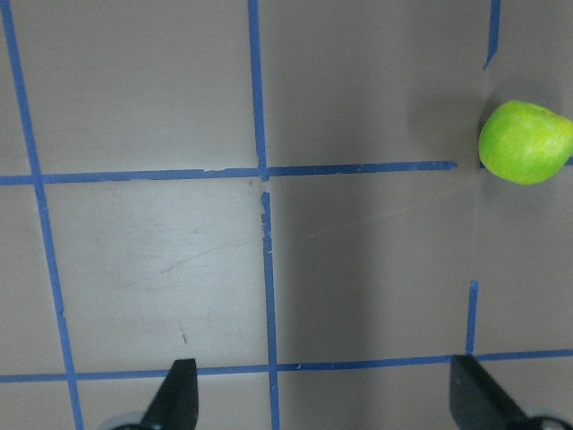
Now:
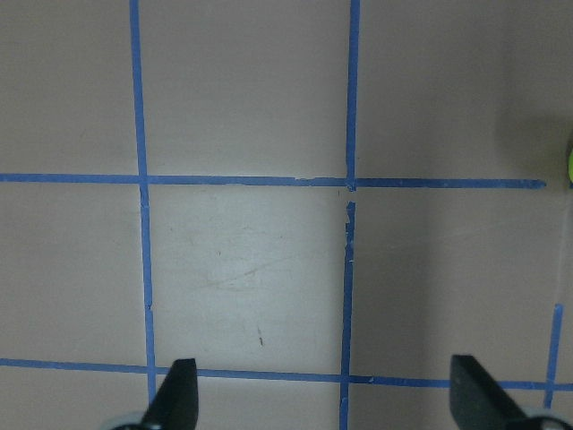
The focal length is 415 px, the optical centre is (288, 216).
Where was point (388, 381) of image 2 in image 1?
[315, 366]
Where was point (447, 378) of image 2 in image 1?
[374, 359]
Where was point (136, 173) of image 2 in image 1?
[28, 173]
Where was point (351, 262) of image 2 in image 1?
[270, 253]
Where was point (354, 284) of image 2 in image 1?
[274, 275]
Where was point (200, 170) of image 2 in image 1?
[100, 166]
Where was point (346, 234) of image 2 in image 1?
[263, 225]
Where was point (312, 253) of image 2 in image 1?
[229, 246]
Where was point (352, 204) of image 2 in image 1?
[266, 194]
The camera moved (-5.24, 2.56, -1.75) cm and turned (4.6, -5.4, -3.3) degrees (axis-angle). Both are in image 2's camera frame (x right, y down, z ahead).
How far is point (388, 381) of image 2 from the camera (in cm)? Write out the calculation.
Match in image 1: (315, 366)
Lens distortion: small
Corrected for the turn = (315, 366) rotated by (-4.6, 5.4, 3.3) degrees = (346, 409)
Shift in x = 346 - 388 = -42 px
Pixels from centre = 346 - 288 = 58 px
Depth = (focal length * move right - pixels from centre * move ahead) / shift = (415 * (-5.24) - 58 * (-1.75)) / (-42) = (-2174.6 - (-101.5)) / (-42) = -2073.1 / (-42) = 49.4 cm
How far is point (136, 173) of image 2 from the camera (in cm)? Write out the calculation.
Match in image 1: (28, 173)
Lens distortion: small
Corrected for the turn = (28, 173) rotated by (-4.6, 5.4, 3.3) degrees = (83, 195)
Shift in x = 83 - 136 = -53 px
Pixels from centre = 83 - 288 = -205 px
Depth = (focal length * move right - pixels from centre * move ahead) / shift = (415 * (-5.24) - (-205) * (-1.75)) / (-53) = (-2174.6 - 358.75) / (-53) = -2533.35 / (-53) = 47.8 cm
